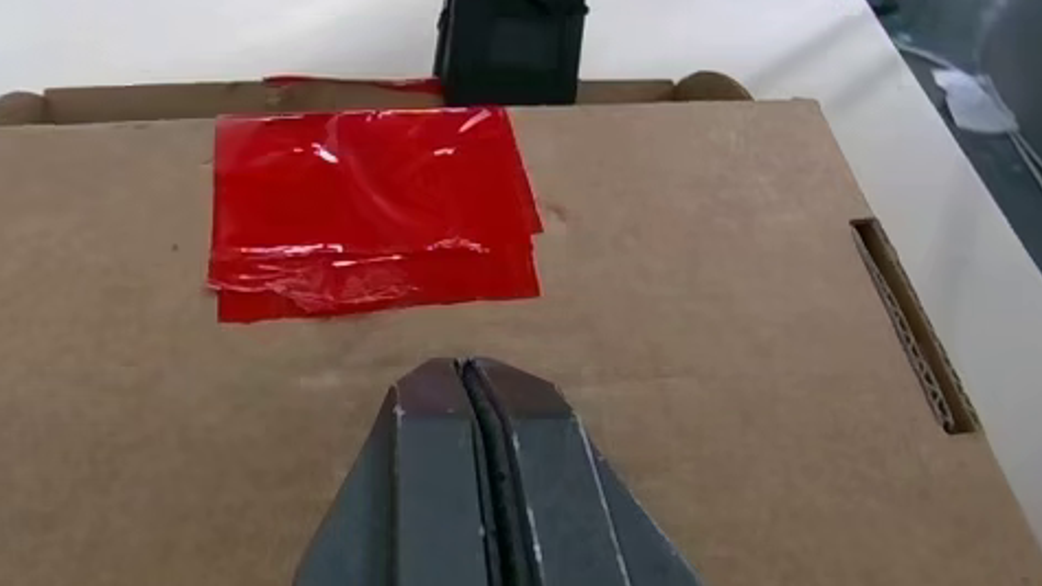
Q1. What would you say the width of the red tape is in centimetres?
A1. 4.6 cm

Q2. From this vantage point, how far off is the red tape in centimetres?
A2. 12.3 cm

